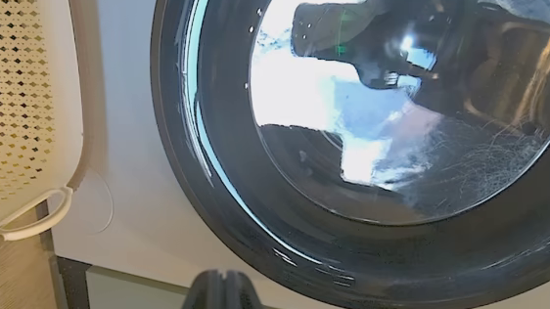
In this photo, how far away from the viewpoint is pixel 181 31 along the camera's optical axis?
1.681 ft

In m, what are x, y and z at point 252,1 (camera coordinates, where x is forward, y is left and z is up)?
(0.520, 0.024, 0.156)

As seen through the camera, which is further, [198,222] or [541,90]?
[198,222]

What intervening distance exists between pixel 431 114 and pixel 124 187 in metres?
0.384

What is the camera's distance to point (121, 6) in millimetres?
557

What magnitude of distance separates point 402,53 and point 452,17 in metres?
0.055

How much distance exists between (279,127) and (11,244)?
0.424 metres

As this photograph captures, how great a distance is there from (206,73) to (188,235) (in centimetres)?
22.6

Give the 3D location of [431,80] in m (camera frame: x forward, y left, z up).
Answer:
(0.527, -0.158, 0.073)

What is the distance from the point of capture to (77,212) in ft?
2.195

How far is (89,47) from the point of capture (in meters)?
0.580

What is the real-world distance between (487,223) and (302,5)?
0.965ft

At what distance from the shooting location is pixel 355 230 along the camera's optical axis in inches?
21.64

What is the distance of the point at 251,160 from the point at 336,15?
17.5 centimetres

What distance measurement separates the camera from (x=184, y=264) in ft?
2.133

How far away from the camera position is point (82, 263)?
0.712m

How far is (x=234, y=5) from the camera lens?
1.674 feet

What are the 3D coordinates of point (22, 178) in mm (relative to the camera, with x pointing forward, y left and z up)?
(530, 289, -26)

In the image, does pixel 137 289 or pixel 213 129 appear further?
pixel 137 289

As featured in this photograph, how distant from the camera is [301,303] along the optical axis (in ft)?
2.058

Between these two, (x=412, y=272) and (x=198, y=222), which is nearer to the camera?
(x=412, y=272)
